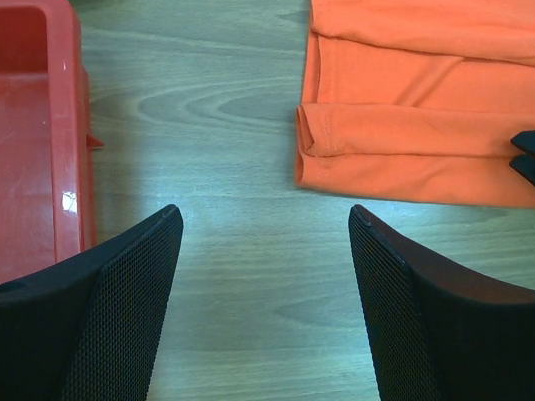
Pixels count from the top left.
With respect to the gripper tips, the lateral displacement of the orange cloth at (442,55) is 5.4 inches right.
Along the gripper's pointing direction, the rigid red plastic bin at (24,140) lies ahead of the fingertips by 3.9 inches.
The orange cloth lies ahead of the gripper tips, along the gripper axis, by 7.4 inches.
